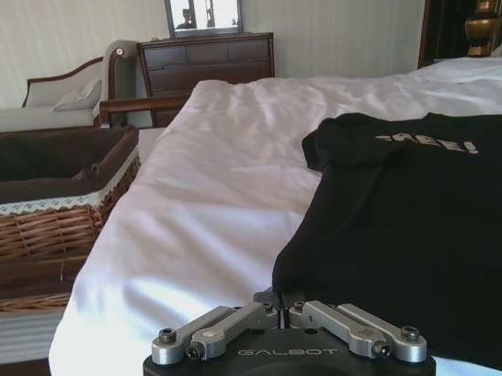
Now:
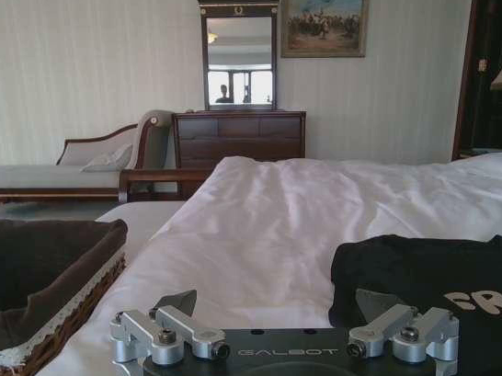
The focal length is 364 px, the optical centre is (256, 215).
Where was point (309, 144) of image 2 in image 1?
[278, 67]
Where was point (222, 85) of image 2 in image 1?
[184, 10]
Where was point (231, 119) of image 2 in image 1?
[197, 45]
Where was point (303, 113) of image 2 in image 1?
[271, 34]
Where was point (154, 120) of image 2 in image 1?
[119, 52]
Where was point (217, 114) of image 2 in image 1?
[182, 41]
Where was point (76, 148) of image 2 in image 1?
[41, 88]
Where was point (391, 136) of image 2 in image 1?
[358, 53]
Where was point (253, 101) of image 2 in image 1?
[217, 25]
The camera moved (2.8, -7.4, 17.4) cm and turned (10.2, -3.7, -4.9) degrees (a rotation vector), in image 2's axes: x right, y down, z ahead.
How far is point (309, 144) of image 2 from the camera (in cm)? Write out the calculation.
In image 1: (278, 67)
Lens distortion: small
Corrected for the turn = (278, 67) rotated by (-10.2, 3.7, 4.9) degrees = (309, 141)
Parallax in y = 141 - 144 = -3 px, too small to triangulate
Depth by eye ≈ 353.8 cm
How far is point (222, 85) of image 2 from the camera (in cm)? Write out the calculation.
In image 1: (184, 10)
Lens distortion: small
Corrected for the turn = (184, 10) rotated by (-10.2, 3.7, 4.9) degrees = (226, 86)
Parallax in x = 226 - 222 = 4 px, too small to triangulate
Depth by eye ≈ 336.9 cm
